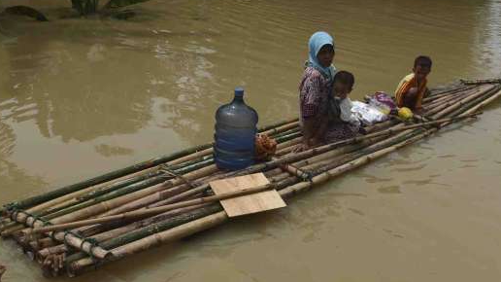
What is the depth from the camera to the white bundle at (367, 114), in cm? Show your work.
Edge pixels: (351, 109), (388, 118)
Real span parallel to the image plane: about 39.6 cm
Span in pixels = sqrt((388 - 351)^2 + (118 - 109)^2) = 38 px
Focal length: about 500 px
Depth = focal length * real span / span in pixels = 500 * 39.6 / 38 = 521.1 cm
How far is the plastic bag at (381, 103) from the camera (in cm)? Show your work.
Edge pixels: (368, 95), (397, 110)
Real span parallel to the image plane: about 35.1 cm
Span in pixels = sqrt((397 - 368)^2 + (110 - 95)^2) = 33 px
Depth = focal length * real span / span in pixels = 500 * 35.1 / 33 = 531.8 cm
